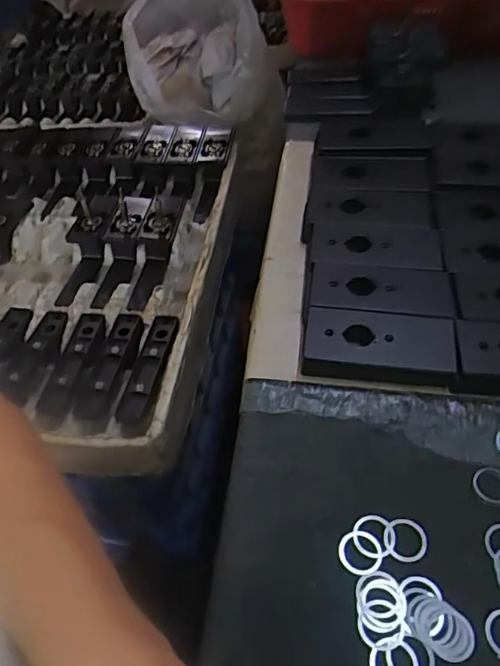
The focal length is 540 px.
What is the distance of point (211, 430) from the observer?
93.4 centimetres

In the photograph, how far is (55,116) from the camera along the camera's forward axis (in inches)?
48.36

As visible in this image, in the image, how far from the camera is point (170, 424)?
1.791 feet

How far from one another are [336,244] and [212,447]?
0.573m

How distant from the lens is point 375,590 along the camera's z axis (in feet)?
1.011

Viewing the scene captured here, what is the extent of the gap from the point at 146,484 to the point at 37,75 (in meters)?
1.119

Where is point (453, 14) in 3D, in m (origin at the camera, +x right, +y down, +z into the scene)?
(0.233, -0.365, 0.613)

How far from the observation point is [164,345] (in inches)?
24.10

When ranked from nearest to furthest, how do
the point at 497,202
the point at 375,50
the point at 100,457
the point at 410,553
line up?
the point at 410,553
the point at 497,202
the point at 100,457
the point at 375,50

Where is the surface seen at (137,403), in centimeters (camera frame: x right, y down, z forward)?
(-11.7, 7.3, 55.3)

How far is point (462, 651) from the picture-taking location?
11.31 inches

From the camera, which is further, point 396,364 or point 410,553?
point 396,364

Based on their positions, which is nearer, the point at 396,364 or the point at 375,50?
the point at 396,364

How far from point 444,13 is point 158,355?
51.4cm

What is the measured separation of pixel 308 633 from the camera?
29.9 centimetres

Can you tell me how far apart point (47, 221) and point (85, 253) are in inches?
3.78

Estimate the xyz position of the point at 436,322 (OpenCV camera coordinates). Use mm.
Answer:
(136, -7, 391)

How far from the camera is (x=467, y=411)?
1.241 feet

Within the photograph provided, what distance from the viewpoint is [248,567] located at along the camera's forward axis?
1.045 feet

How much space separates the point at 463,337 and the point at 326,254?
128 millimetres

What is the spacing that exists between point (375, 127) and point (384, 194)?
0.102 m

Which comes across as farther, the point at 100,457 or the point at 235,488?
the point at 100,457

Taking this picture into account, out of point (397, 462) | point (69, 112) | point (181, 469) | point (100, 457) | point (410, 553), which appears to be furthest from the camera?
point (69, 112)
